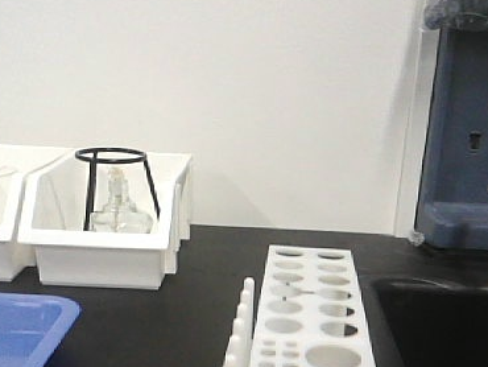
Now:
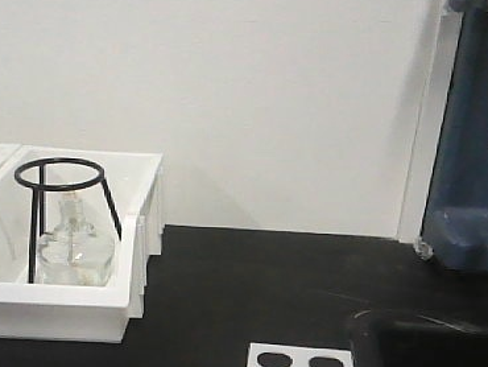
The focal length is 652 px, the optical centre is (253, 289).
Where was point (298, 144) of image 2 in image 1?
[306, 152]
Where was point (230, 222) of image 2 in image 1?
[247, 222]
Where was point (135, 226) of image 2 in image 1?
[172, 189]
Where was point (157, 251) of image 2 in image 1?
[186, 236]
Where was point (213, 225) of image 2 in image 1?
[233, 225]
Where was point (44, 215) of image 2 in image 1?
[97, 187]
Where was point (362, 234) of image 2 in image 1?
[363, 232]
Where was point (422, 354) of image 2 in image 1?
[416, 309]
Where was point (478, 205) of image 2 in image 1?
[461, 200]
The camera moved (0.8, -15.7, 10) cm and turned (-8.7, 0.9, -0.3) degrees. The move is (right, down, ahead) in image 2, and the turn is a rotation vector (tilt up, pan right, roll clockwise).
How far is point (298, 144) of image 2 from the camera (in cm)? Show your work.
Same point in image 1: (306, 152)
Lens distortion: small
Corrected for the turn = (306, 152) rotated by (8.7, -0.9, 0.3) degrees = (299, 45)
Disparity in y = 45 - 144 = -99 px
Pixels from centre = 45 - 289 = -244 px
Depth = (focal length * move down - pixels from centre * move ahead) / disparity = (652 * (-15.7) - (-244) * 10) / (-99) = (-10236.4 - (-2440)) / (-99) = -7796.4 / (-99) = 78.8 cm
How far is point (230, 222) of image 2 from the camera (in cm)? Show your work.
Same point in image 1: (247, 222)
Lens distortion: small
Corrected for the turn = (247, 222) rotated by (8.7, -0.9, 0.3) degrees = (237, 119)
Disparity in y = 119 - 222 = -103 px
Pixels from centre = 119 - 289 = -170 px
Depth = (focal length * move down - pixels from centre * move ahead) / disparity = (652 * (-15.7) - (-170) * 10) / (-103) = (-10236.4 - (-1700)) / (-103) = -8536.4 / (-103) = 82.9 cm
